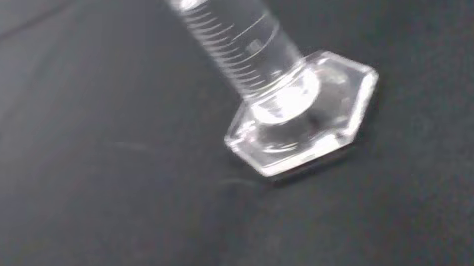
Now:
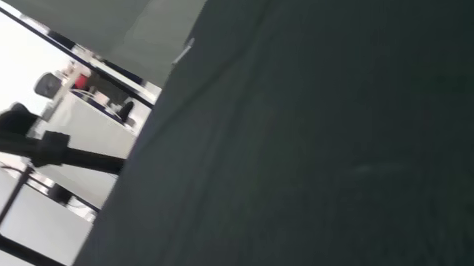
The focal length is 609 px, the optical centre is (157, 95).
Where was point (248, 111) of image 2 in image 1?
[52, 69]
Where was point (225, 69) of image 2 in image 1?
[39, 21]
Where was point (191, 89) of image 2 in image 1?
[3, 27]
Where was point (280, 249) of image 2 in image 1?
[55, 188]
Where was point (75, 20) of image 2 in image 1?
out of view
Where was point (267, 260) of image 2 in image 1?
[43, 194]
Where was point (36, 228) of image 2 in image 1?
out of view
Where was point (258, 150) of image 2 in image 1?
[54, 106]
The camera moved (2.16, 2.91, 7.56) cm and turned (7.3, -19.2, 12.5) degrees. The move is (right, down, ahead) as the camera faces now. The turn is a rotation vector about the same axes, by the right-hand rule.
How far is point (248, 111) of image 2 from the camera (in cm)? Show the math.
Match in image 1: (52, 69)
Lens distortion: small
With the camera's turn undone = (52, 69) rotated by (-7.3, 19.2, -12.5) degrees = (262, 148)
Parallax in y = 148 - 111 = 37 px
Pixels from centre = 148 - 95 = 53 px
Depth = (focal length · move down - pixels from centre · move ahead) / parallax = (609 · 2.91 - 53 · 7.56) / 37 = (1772.19 - 400.68) / 37 = 1371.51 / 37 = 37.1 cm
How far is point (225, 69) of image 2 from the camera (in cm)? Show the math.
Match in image 1: (39, 21)
Lens distortion: small
With the camera's turn undone = (39, 21) rotated by (-7.3, 19.2, -12.5) degrees = (239, 104)
Parallax in y = 104 - 69 = 35 px
Pixels from centre = 104 - 95 = 9 px
Depth = (focal length · move down - pixels from centre · move ahead) / parallax = (609 · 2.91 - 9 · 7.56) / 35 = (1772.19 - 68.04) / 35 = 1704.15 / 35 = 48.7 cm
